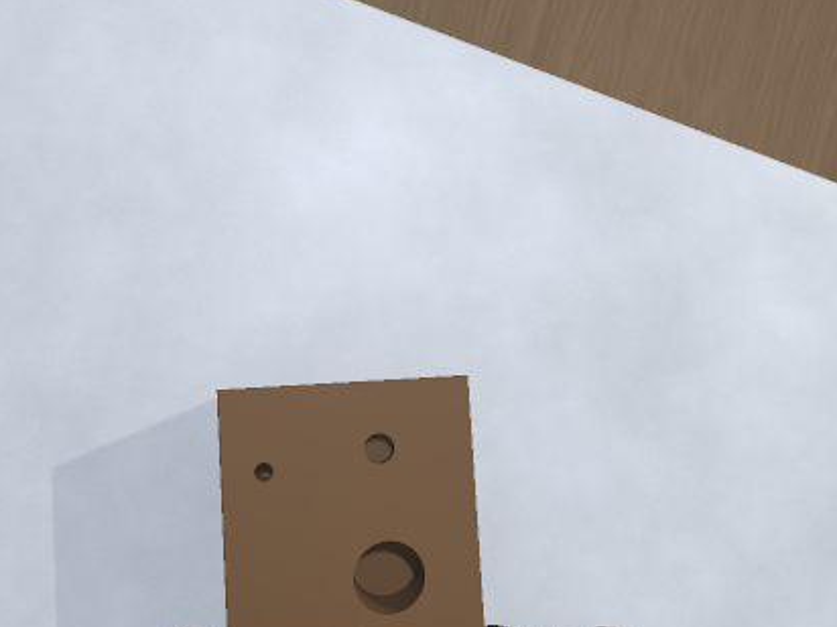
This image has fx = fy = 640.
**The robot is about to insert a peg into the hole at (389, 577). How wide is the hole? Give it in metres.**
0.023 metres

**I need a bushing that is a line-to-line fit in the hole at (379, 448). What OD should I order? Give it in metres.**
0.010 metres

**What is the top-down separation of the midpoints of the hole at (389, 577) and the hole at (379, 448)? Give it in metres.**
0.041 metres

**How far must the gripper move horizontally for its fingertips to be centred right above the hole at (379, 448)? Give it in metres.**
0.022 metres

